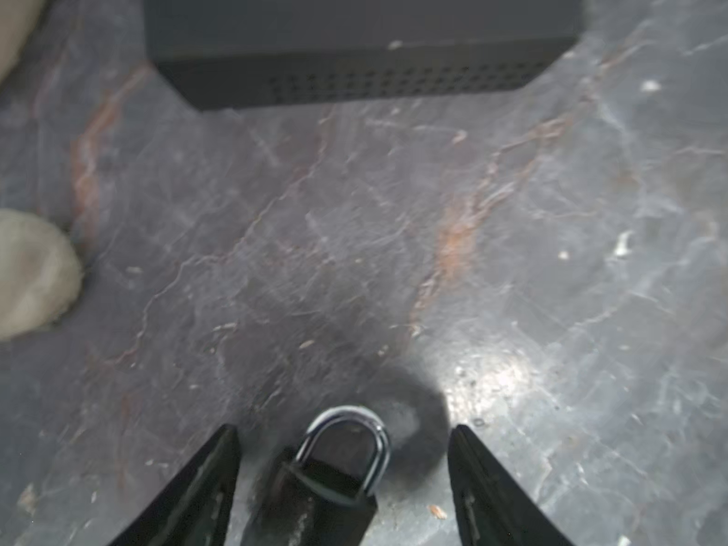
Which half of a mirrored copy of this photo contains the part of the black box located at [239, 52], right or left?
=> right
If a grasp were aimed at the exact centre of this view, on which side of the gripper would the black box located at [239, 52] be, left or right?
=> left
